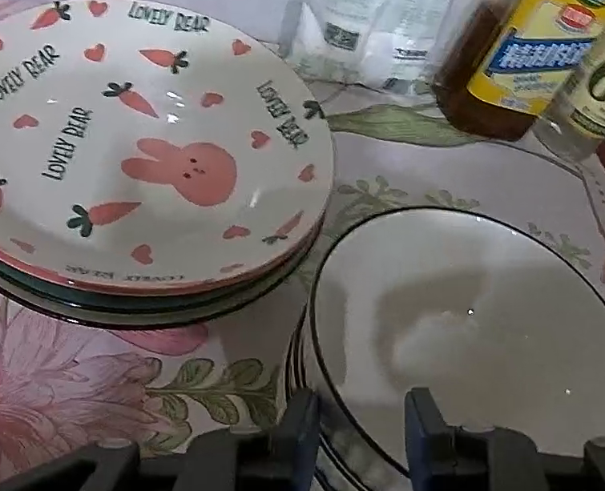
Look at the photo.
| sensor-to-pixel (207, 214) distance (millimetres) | 279 |
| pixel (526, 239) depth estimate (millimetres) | 215 |
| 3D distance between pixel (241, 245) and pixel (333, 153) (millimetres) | 68 |
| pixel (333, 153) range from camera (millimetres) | 292 |
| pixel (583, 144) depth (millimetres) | 460 |
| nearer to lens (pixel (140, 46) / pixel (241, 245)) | pixel (241, 245) |
